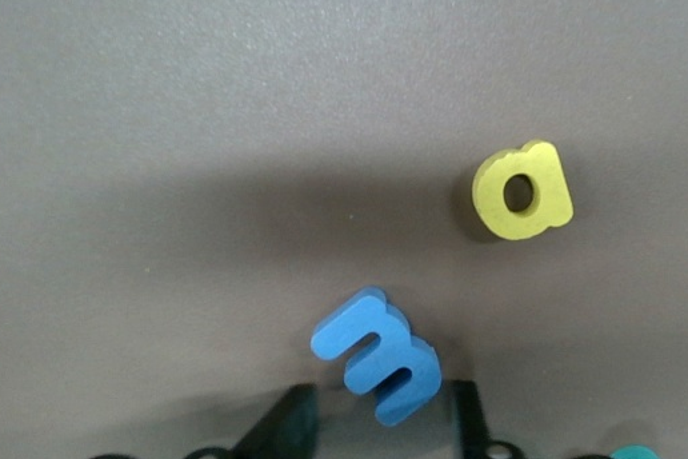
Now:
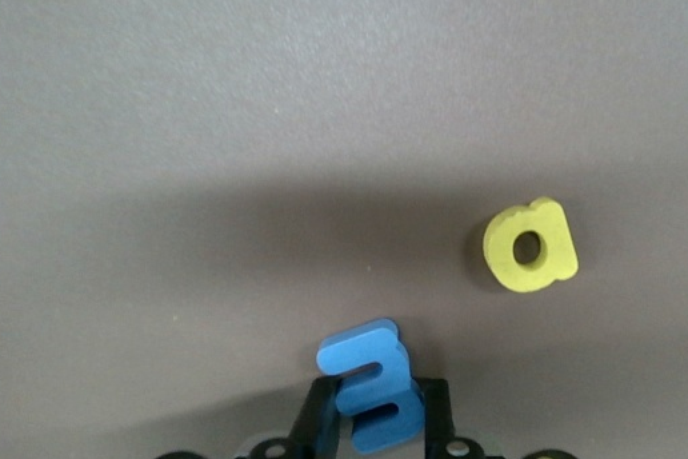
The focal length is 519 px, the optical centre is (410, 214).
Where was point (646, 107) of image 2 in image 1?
[644, 43]
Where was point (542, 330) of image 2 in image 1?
[535, 282]
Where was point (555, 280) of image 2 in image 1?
[548, 228]
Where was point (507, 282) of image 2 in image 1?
[497, 229]
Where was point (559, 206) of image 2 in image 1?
[552, 147]
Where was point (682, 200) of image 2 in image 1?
[682, 144]
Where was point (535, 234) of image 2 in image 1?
[527, 177]
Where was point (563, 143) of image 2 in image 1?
[556, 82]
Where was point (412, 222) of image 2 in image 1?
[397, 167]
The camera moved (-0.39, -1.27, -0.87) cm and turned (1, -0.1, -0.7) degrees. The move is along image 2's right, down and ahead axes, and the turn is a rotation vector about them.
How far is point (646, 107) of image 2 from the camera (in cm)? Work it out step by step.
Same point in image 1: (644, 43)
Lens distortion: small
With the camera's turn undone = (644, 43) rotated by (-1, 0.1, 0.7) degrees = (646, 56)
Shift in y = 56 − 107 = -51 px
Pixels from centre = 56 − 214 = -158 px
Depth = (focal length × move down − pixels from centre × move ahead) ÷ shift = (519 × (-1.27) − (-158) × (-0.87)) ÷ (-51) = (-659.13 − 137.46) ÷ (-51) = -796.59 ÷ (-51) = 15.6 cm
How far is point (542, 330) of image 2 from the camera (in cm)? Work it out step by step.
Same point in image 1: (535, 282)
Lens distortion: small
With the camera's turn undone = (535, 282) rotated by (-1, 0.1, 0.7) degrees = (535, 293)
Shift in y = 293 − 330 = -37 px
Pixels from centre = 293 − 214 = 79 px
Depth = (focal length × move down − pixels from centre × move ahead) ÷ shift = (519 × (-1.27) − 79 × (-0.87)) ÷ (-37) = (-659.13 − (-68.73)) ÷ (-37) = -590.4 ÷ (-37) = 16.0 cm
